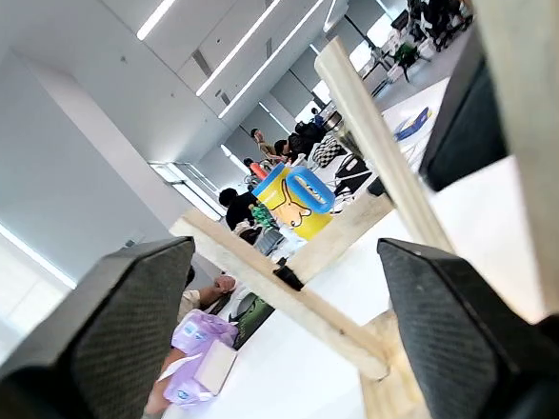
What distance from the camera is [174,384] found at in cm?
52.2

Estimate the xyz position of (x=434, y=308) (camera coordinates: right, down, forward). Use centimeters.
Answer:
(3.6, 2.3, 6.5)

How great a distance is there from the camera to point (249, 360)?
0.495m

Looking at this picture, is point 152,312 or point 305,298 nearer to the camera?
point 152,312

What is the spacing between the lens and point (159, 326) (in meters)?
0.075

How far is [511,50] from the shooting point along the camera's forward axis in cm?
7.2

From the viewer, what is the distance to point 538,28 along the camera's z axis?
0.216 ft

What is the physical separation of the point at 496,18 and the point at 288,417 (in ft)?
1.218

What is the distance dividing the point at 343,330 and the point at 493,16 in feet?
0.602

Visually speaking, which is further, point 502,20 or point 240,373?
point 240,373

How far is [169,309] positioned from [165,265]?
0.043 ft

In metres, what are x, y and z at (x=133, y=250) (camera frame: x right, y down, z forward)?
(-0.037, 0.011, 0.074)

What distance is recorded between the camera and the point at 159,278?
75 mm

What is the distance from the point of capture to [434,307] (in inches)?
2.56

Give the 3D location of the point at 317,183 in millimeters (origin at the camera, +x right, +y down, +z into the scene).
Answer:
(65, -44, 494)

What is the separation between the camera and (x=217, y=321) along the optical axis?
25.05 inches

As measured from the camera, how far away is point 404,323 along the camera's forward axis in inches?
3.17

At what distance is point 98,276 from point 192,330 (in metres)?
0.616

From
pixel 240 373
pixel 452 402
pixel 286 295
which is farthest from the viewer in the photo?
pixel 240 373

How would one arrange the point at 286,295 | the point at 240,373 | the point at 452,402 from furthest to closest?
the point at 240,373 → the point at 286,295 → the point at 452,402

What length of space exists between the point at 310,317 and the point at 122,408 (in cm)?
15.1

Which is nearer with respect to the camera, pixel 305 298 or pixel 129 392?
pixel 129 392
